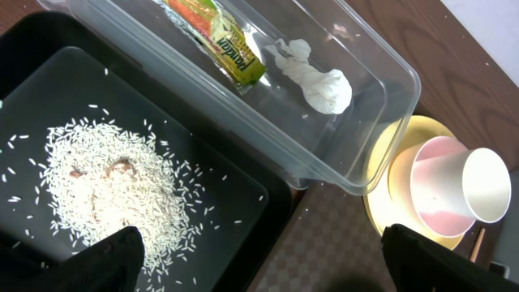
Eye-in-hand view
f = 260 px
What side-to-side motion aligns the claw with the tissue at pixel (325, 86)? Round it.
Right: 7 cm

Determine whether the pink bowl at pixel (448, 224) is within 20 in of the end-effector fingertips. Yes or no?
Yes

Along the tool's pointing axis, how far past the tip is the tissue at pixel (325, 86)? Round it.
Approx. 21 cm

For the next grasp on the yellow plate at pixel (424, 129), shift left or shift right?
Right

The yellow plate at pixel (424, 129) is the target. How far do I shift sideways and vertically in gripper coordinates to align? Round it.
Right: 22 cm, then down: 6 cm

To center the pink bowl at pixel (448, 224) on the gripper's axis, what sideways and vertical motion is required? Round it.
Right: 22 cm, then down: 14 cm

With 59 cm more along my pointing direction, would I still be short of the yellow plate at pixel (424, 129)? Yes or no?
No

